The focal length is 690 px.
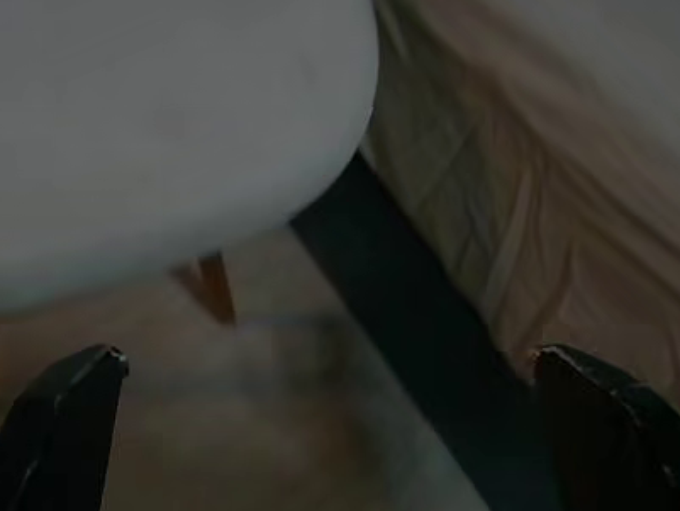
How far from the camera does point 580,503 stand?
0.09 meters

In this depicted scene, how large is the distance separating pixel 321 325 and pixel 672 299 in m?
0.44

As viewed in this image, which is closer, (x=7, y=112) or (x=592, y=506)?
(x=592, y=506)

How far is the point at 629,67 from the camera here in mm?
515

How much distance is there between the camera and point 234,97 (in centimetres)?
42.6

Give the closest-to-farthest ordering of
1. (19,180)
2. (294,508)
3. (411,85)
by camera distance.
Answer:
1. (19,180)
2. (411,85)
3. (294,508)

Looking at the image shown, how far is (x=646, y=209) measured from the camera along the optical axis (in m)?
0.50

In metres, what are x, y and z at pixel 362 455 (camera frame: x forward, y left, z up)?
(0.814, -0.024, -0.238)

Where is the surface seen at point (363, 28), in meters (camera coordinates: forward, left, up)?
(0.469, -0.014, 0.152)

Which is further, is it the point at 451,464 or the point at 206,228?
the point at 451,464

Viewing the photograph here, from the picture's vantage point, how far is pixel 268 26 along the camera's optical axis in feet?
1.49

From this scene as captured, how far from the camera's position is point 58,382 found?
0.281 feet

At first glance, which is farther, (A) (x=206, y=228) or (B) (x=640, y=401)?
(A) (x=206, y=228)

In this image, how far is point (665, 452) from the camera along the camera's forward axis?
79 millimetres

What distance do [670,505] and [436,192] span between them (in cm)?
56.0

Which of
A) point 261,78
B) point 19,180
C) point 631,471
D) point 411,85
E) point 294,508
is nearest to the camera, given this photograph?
point 631,471

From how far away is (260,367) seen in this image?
0.81 meters

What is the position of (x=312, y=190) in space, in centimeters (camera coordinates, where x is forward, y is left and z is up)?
(43.9, 1.9, 4.1)

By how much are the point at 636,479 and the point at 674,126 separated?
470mm

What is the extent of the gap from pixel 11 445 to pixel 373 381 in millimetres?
791

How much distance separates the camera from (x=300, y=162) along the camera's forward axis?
42.7 centimetres

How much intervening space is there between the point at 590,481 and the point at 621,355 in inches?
19.56

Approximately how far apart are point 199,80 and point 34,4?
11.0cm
